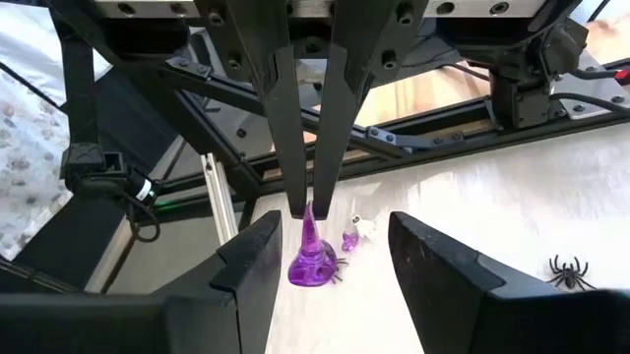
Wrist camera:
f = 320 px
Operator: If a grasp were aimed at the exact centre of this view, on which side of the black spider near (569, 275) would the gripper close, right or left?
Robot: Left.
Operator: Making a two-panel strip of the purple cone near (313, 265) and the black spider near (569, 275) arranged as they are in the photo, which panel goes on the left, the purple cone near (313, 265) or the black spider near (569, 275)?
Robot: The purple cone.
